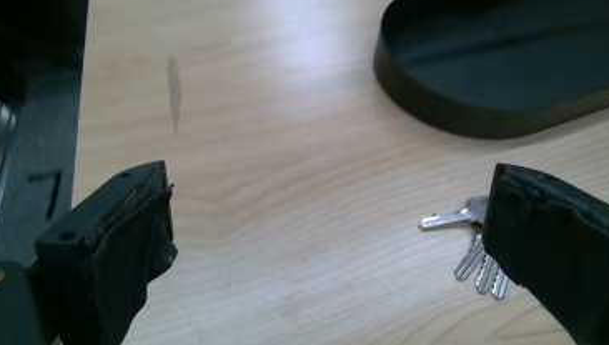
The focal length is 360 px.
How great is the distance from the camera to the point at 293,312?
186 mm

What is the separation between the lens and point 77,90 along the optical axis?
3.697 ft

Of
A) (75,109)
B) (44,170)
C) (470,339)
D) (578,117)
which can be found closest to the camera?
(470,339)

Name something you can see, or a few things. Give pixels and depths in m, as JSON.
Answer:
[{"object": "keys", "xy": [471, 262], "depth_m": 0.202}]

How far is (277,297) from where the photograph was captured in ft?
0.623

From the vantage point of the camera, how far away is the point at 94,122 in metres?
0.261

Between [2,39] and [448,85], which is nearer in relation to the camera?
[448,85]

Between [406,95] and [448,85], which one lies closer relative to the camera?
[406,95]

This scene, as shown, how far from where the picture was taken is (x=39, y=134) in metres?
1.027

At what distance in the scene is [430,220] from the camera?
216mm

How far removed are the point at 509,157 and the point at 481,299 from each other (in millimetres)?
104

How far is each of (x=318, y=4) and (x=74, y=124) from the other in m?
0.989

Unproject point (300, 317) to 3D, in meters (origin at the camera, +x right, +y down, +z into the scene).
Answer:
(-0.002, 0.074, 0.184)

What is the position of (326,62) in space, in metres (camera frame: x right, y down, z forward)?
(0.018, -0.091, 0.301)

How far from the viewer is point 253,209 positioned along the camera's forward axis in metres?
0.221

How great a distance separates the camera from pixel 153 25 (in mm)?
333

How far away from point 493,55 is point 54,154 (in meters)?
1.098

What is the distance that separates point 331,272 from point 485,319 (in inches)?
3.15
